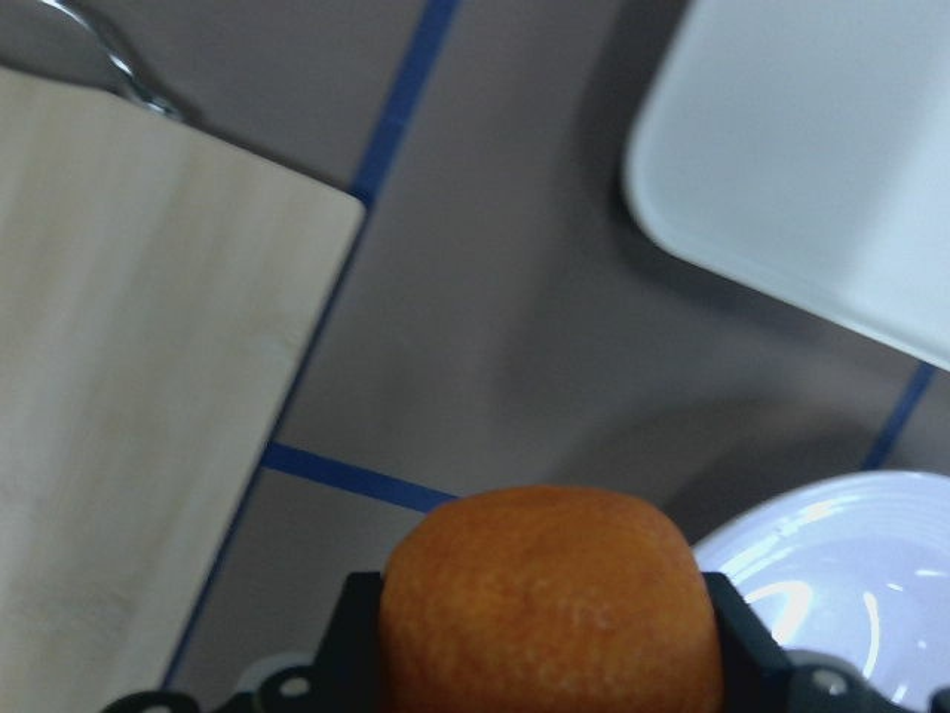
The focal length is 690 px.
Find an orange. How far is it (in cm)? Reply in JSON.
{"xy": [536, 597], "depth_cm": 12.0}
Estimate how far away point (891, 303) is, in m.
0.279
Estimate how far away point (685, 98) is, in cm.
23.7
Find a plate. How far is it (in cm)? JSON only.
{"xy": [839, 560], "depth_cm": 28.4}
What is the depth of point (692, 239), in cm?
24.8
